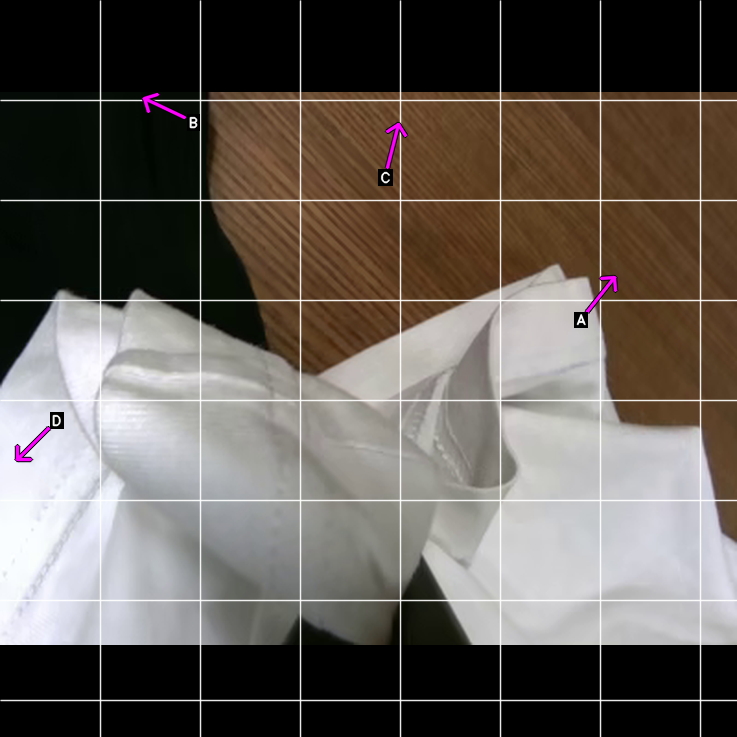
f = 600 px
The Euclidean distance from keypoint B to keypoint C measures 77 mm.
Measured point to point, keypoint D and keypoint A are 192 mm apart.
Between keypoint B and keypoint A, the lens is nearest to keypoint B.
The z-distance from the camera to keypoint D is 126 mm.
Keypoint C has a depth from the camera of 181 mm.
